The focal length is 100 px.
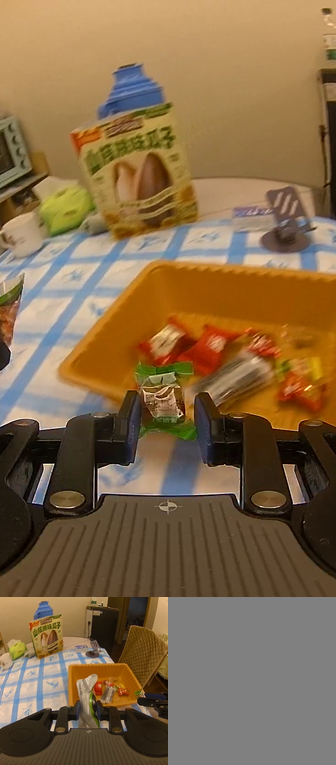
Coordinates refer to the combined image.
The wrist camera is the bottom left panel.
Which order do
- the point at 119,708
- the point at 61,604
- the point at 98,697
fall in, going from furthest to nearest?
1. the point at 61,604
2. the point at 98,697
3. the point at 119,708

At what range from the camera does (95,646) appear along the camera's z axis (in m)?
0.55

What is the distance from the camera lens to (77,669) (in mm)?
413

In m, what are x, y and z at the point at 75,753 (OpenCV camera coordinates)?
(-0.005, 0.039, 0.041)

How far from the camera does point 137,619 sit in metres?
3.08

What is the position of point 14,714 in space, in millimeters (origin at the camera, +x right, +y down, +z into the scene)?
(-278, 134, 291)

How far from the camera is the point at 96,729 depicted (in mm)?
62

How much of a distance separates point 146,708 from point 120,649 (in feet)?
7.93

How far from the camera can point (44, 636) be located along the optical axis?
480 millimetres

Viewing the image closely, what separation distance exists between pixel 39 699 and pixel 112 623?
99.6 cm

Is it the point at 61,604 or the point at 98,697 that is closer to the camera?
the point at 98,697

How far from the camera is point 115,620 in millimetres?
860

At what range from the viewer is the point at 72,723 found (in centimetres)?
29.7

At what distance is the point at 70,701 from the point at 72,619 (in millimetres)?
1135

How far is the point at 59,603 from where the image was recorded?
84.2 cm

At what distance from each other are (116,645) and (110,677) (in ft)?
8.10

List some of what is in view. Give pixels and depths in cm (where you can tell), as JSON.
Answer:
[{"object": "quilted chair", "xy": [143, 659], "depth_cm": 70.2}, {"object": "phone stand", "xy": [93, 651]}, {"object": "orange basket", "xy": [97, 666], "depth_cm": 41.8}, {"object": "big sunflower-seed bag", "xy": [47, 638], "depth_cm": 50.1}, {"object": "white mug", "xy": [5, 661]}, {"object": "blue-checked cloth", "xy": [26, 681], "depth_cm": 42.0}]

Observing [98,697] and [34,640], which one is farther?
[34,640]
